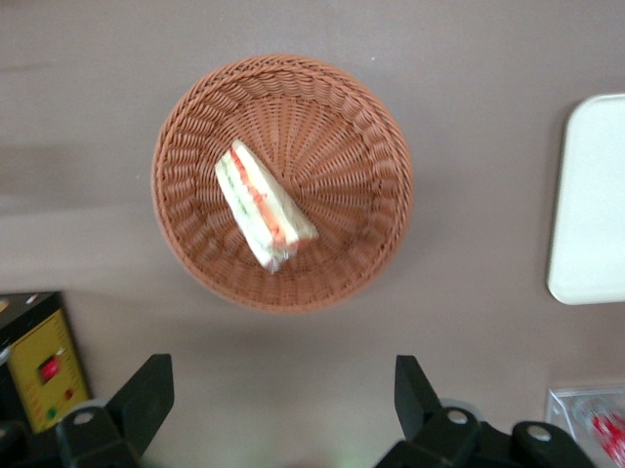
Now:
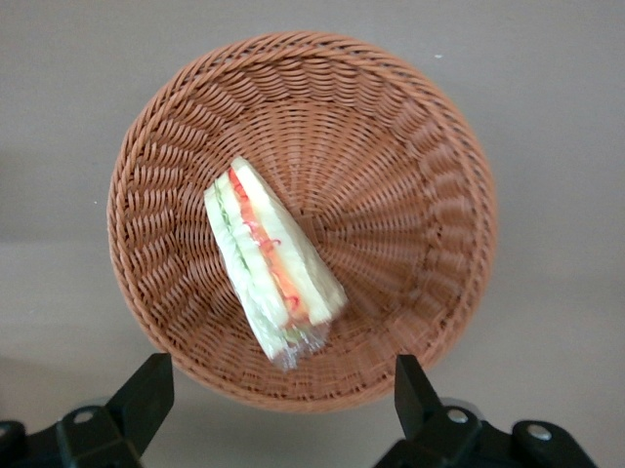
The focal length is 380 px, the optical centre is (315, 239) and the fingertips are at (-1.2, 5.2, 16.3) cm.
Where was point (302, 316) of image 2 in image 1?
[281, 239]
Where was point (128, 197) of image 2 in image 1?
[164, 171]
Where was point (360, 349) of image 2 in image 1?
[330, 270]
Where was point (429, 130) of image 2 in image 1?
[364, 115]
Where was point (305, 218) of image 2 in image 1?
[285, 180]
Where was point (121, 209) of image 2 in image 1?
[160, 180]
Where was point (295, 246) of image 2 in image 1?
[276, 197]
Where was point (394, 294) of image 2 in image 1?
[351, 231]
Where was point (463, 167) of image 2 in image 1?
[387, 139]
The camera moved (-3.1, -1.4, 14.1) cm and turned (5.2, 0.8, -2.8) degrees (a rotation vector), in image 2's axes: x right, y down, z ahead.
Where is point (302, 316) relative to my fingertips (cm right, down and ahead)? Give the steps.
In image 1: (281, 239)
Lens distortion: small
Corrected for the turn = (281, 239) rotated by (-5.2, -0.8, 2.8) degrees = (275, 272)
Parallax in y = 272 - 316 = -44 px
Pixels from centre = 272 - 239 = 33 px
Depth = (focal length · move down - pixels from centre · move ahead) / parallax = (380 · (-1.4) - 33 · 14.1) / (-44) = (-532 - 465.3) / (-44) = -997.3 / (-44) = 22.7 cm
Right of the camera = (x - centre x) · depth / focal length = (302 - 315) · 22.7 / 380 = -0.8 cm
Down from the camera = (y - centre y) · depth / focal length = (316 - 239) · 22.7 / 380 = 4.6 cm
From the fingertips = (right, down, depth) - fingertips = (-0.8, 4.6, 22.7) - (-1.2, 5.2, 16.3) = (0.4, -0.6, 6.4) cm
Between the fingers? no
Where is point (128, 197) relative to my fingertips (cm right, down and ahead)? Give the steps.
In image 1: (164, 171)
Lens distortion: small
Corrected for the turn = (164, 171) rotated by (-5.2, -0.8, 2.8) degrees = (162, 198)
Parallax in x = 162 - 128 = 34 px
Pixels from centre = 162 - 315 = -153 px
Depth = (focal length · move right - pixels from centre · move ahead) / parallax = (380 · (-3.1) - (-153) · 14.1) / 34 = (-1178 - (-2157.3)) / 34 = 979.3 / 34 = 28.8 cm
Right of the camera = (x - centre x) · depth / focal length = (128 - 315) · 28.8 / 380 = -14.2 cm
Down from the camera = (y - centre y) · depth / focal length = (197 - 239) · 28.8 / 380 = -3.2 cm
From the fingertips = (right, down, depth) - fingertips = (-14.2, -3.2, 28.8) - (-1.2, 5.2, 16.3) = (-13.0, -8.4, 12.5) cm
Between the fingers? no
